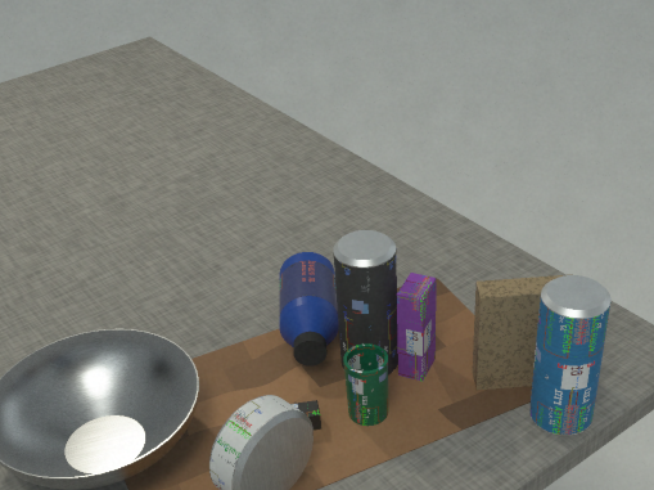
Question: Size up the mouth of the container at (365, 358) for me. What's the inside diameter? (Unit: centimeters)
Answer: 3.2

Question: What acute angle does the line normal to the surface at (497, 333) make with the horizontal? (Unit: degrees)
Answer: 0

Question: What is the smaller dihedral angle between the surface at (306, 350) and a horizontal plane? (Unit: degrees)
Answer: 90

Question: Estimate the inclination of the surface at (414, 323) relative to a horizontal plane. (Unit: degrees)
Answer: 90

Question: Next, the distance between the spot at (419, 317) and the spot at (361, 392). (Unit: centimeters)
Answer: 8.3

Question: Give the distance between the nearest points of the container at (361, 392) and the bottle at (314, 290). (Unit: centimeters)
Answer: 4.3

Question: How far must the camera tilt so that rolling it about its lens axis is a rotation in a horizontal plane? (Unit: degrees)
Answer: 56

